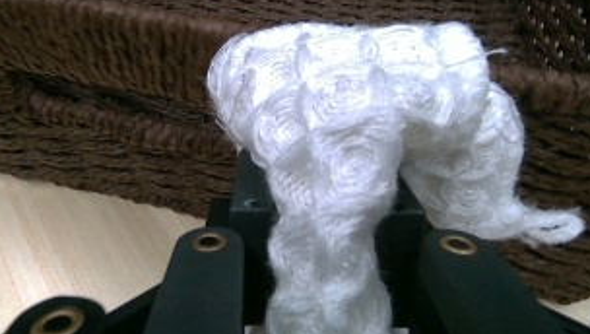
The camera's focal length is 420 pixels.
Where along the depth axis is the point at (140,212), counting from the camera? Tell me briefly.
From the viewpoint of this photo, the point at (140,212) is 203mm away.
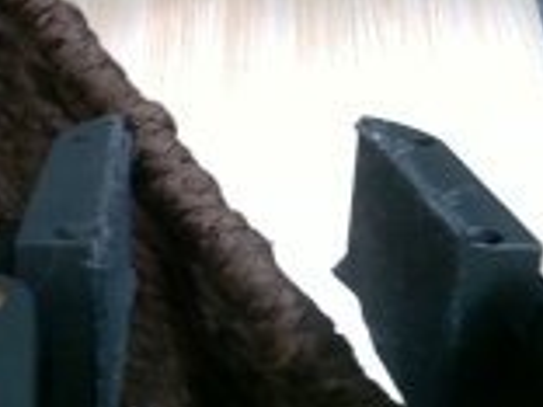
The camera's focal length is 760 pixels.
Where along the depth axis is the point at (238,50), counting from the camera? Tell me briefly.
From the viewpoint of this photo, the point at (238,50) is 282mm away.
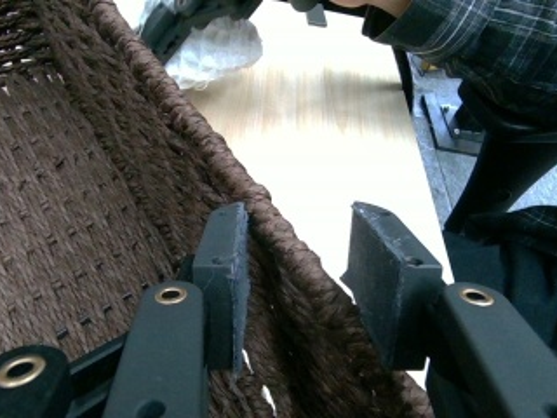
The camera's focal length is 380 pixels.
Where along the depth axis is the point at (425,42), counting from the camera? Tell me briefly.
From the viewpoint of this photo, the point at (425,42) is 282mm away.
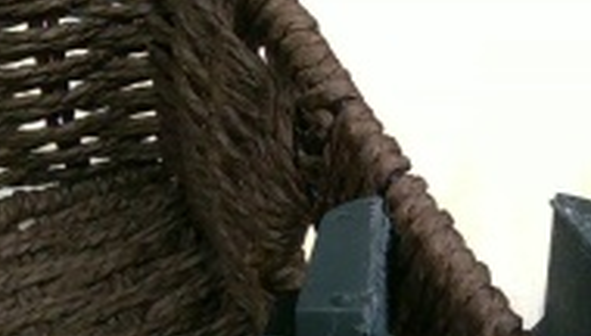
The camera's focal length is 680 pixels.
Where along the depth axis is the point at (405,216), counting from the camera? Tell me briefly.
From the viewpoint of this photo, the point at (405,216) is 98mm away.
